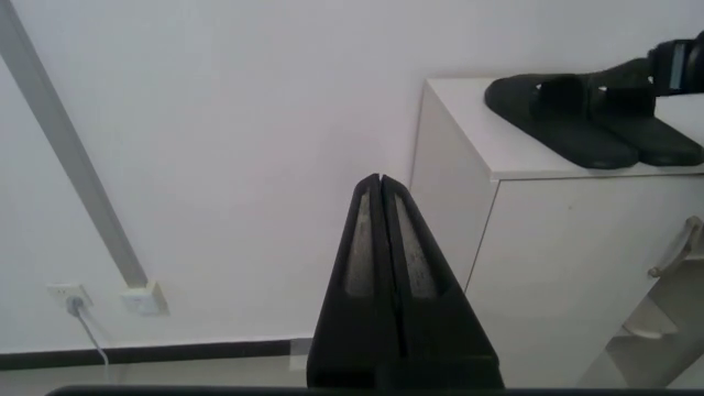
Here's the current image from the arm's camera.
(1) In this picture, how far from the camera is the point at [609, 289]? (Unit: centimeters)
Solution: 49.7 centimeters
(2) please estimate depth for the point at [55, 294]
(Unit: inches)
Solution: 30.7 inches
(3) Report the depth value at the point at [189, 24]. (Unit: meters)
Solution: 0.521 meters
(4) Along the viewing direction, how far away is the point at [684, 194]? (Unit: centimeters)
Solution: 39.9 centimeters
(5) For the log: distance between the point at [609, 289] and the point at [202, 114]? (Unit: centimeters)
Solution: 67.8 centimeters
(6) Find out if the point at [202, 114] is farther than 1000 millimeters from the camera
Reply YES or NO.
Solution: NO
